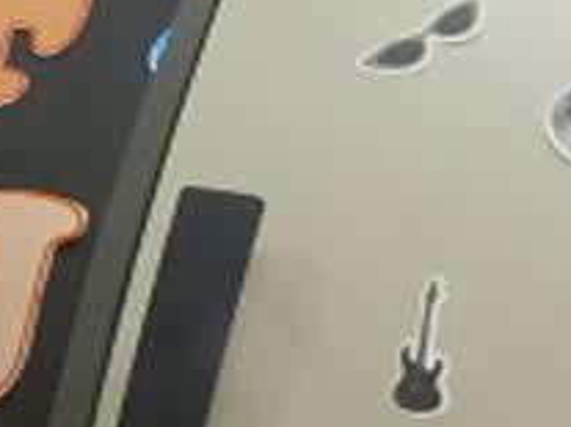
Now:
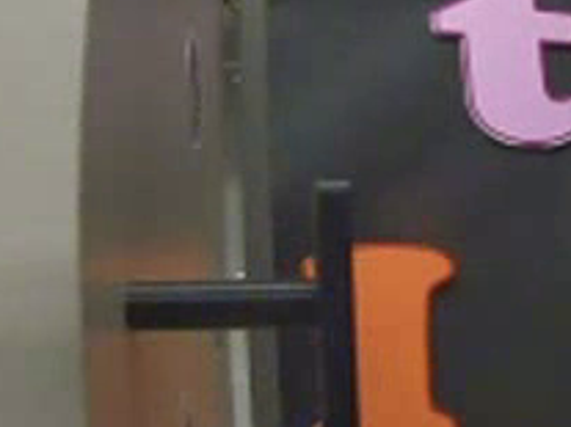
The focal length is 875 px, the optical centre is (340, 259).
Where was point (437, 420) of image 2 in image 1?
out of view
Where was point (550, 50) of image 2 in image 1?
out of view
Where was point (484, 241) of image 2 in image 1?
out of view
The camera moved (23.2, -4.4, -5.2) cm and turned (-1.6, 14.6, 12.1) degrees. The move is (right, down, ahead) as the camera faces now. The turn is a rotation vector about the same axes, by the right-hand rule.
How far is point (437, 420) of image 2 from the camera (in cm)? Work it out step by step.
Match in image 1: out of view, so can't triangulate
Estimated depth ≈ 99.5 cm
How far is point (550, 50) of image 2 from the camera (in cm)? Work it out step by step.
Match in image 1: out of view, so can't triangulate
Estimated depth ≈ 108.4 cm
